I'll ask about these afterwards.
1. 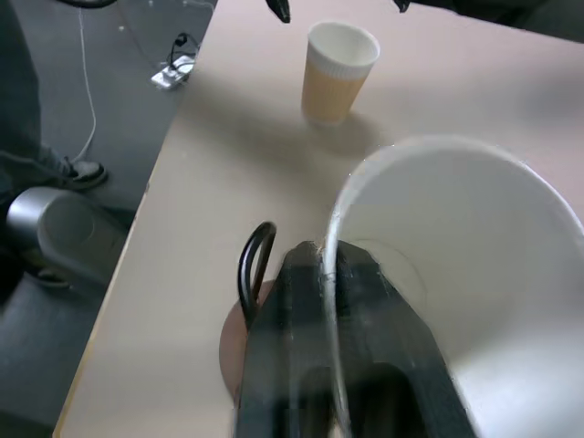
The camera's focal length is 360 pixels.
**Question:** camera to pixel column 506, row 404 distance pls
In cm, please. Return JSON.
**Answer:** {"answer_cm": 9.7}

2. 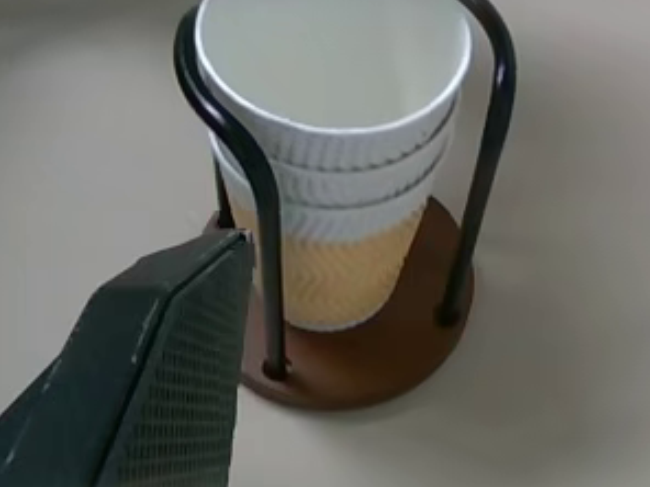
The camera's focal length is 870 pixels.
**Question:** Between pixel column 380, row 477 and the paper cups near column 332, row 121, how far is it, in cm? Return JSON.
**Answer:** {"answer_cm": 12.8}

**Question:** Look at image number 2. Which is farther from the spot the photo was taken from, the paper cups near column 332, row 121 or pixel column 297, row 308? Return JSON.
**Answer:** {"answer": "pixel column 297, row 308"}

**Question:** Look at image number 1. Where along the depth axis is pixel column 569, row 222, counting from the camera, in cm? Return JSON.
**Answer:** {"answer_cm": 9.4}

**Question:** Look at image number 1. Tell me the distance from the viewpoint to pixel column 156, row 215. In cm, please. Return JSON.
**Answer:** {"answer_cm": 29.7}

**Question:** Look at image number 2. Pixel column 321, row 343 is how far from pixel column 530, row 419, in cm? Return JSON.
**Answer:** {"answer_cm": 7.6}

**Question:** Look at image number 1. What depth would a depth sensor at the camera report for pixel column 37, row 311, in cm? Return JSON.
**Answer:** {"answer_cm": 95.0}

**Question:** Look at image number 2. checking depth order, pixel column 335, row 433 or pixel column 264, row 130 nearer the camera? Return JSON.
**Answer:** {"answer": "pixel column 264, row 130"}

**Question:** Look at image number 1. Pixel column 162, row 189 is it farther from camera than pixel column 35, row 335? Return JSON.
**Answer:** {"answer": false}

